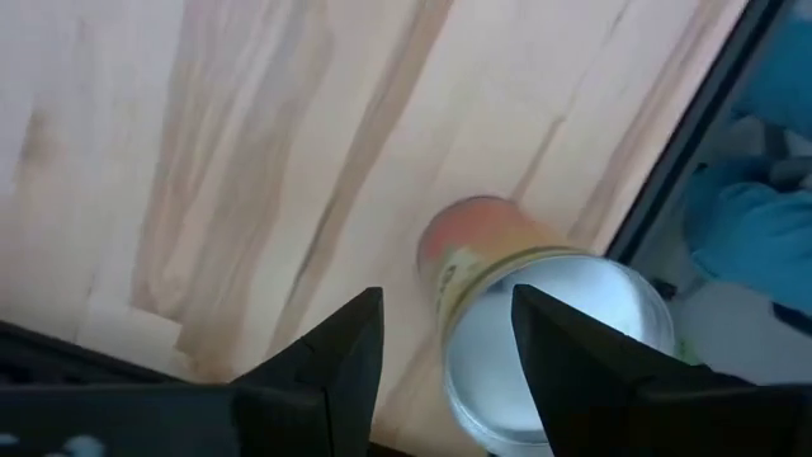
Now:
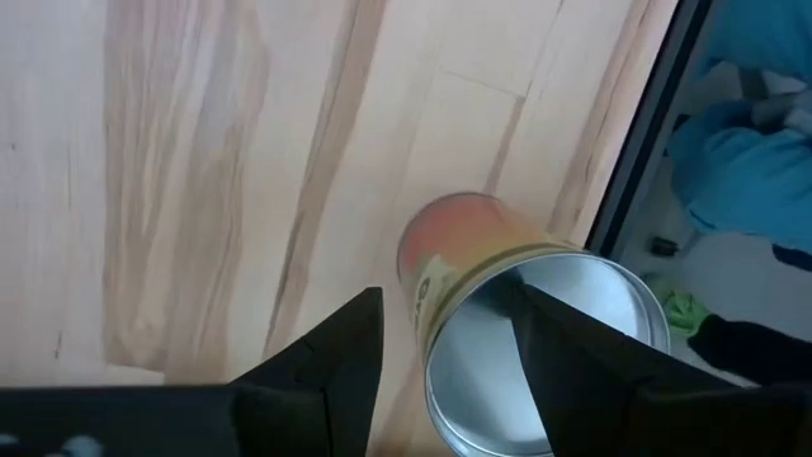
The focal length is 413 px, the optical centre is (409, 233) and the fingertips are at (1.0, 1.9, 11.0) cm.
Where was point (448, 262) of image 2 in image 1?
[475, 252]
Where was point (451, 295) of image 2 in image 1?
[475, 283]
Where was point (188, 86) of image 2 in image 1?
[253, 60]
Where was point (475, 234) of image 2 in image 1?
[504, 231]
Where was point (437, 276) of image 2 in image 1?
[463, 263]
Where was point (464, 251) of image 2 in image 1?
[489, 245]
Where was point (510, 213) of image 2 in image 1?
[533, 220]
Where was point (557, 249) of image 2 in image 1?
[577, 251]
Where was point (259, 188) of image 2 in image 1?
[301, 165]
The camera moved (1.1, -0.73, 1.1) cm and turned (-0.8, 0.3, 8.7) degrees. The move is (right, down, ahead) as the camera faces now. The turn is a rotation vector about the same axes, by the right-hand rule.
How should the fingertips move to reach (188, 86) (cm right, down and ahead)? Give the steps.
Match in image 1: (253, 60)
Lens distortion: small
Without the rotation = (253, 60) rotated by (0.8, -0.3, -8.7) degrees = (225, 79)
Disparity in x = 225 - 188 = 37 px
Pixels from centre = 225 - 409 = -184 px
Depth = (focal length * move right - pixels from centre * move ahead) / disparity = (413 * 1.1 - (-184) * 1.1) / 37 = (454.3 - (-202.4)) / 37 = 656.7 / 37 = 17.7 cm
Right of the camera = (x - centre x) * depth / focal length = (188 - 409) * 17.7 / 413 = -9.5 cm
Down from the camera = (y - centre y) * depth / focal length = (86 - 233) * 17.7 / 413 = -6.3 cm
Offset = (right, down, depth) - fingertips = (-9.5, -6.3, 17.7) - (1.0, 1.9, 11.0) = (-10.5, -8.2, 6.7) cm
Between the fingers? no
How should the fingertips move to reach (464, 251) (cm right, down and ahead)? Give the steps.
Match in image 1: (489, 245)
Lens distortion: small
Without the rotation = (489, 245) rotated by (0.8, -0.3, -8.7) degrees = (487, 227)
Disparity in y = 227 - 251 = -24 px
Pixels from centre = 227 - 233 = -6 px
Depth = (focal length * move down - pixels from centre * move ahead) / disparity = (413 * (-0.73) - (-6) * 1.1) / (-24) = (-301.49 - (-6.6)) / (-24) = -294.89 / (-24) = 12.3 cm
Right of the camera = (x - centre x) * depth / focal length = (464 - 409) * 12.3 / 413 = 1.6 cm
Down from the camera = (y - centre y) * depth / focal length = (251 - 233) * 12.3 / 413 = 0.5 cm
Offset = (right, down, depth) - fingertips = (1.6, 0.5, 12.3) - (1.0, 1.9, 11.0) = (0.6, -1.4, 1.3) cm
Between the fingers? no
